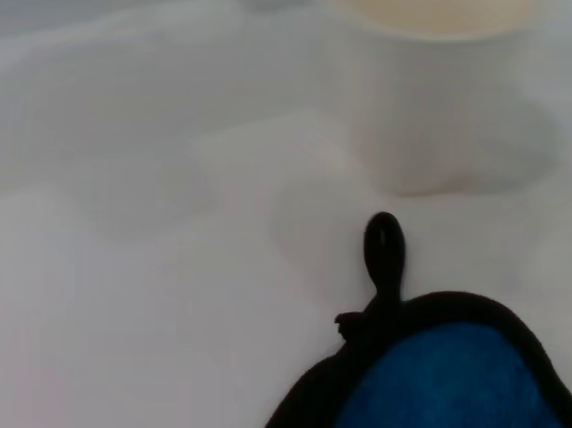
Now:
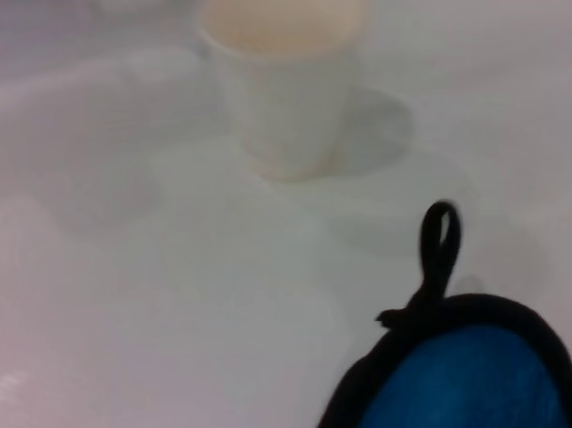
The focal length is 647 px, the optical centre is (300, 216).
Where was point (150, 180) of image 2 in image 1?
[286, 191]
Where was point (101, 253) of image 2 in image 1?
[231, 292]
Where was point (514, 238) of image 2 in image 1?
out of view
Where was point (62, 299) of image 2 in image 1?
[186, 358]
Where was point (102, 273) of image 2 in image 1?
[235, 322]
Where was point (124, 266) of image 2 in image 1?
[265, 314]
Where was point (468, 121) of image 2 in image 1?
out of view
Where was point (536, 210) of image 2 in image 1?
out of view
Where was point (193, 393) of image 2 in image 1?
out of view
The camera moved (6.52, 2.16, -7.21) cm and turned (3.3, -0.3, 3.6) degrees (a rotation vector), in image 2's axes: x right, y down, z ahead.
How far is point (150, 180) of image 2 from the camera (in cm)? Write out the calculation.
Same point in image 1: (286, 191)
Lens distortion: small
With the camera's turn undone = (286, 191) rotated by (-3.3, 0.3, -3.6) degrees = (289, 229)
Parallax in x = 289 - 150 = 139 px
Pixels from centre = 289 - 300 = -11 px
Depth = (focal length * move right - pixels from centre * move ahead) / parallax = (647 * 6.52 - (-11) * (-7.21)) / 139 = (4218.44 - 79.31) / 139 = 4139.13 / 139 = 29.8 cm
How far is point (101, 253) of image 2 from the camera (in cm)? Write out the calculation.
Same point in image 1: (231, 292)
Lens distortion: small
With the camera's turn undone = (231, 292) rotated by (-3.3, 0.3, -3.6) degrees = (240, 334)
Parallax in x = 240 - 101 = 139 px
Pixels from centre = 240 - 300 = -60 px
Depth = (focal length * move right - pixels from centre * move ahead) / parallax = (647 * 6.52 - (-60) * (-7.21)) / 139 = (4218.44 - 432.6) / 139 = 3785.84 / 139 = 27.2 cm
